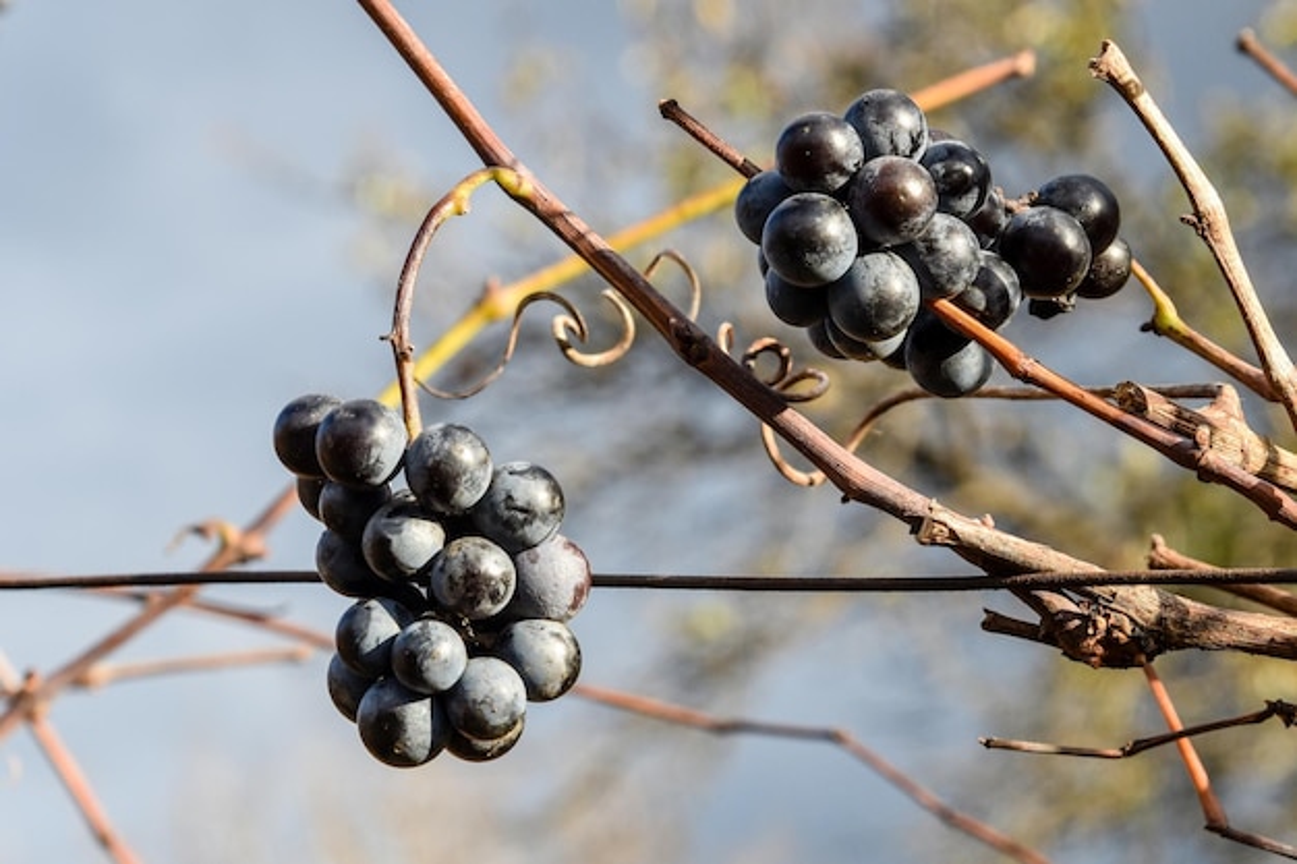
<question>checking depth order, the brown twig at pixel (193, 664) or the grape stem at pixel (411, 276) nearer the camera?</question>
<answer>grape stem</answer>
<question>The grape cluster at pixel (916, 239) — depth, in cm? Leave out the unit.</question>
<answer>31.8</answer>
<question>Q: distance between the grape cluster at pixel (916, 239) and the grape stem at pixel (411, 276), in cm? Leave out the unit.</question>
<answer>7.2</answer>
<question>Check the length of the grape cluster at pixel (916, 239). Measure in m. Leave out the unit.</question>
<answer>0.057</answer>
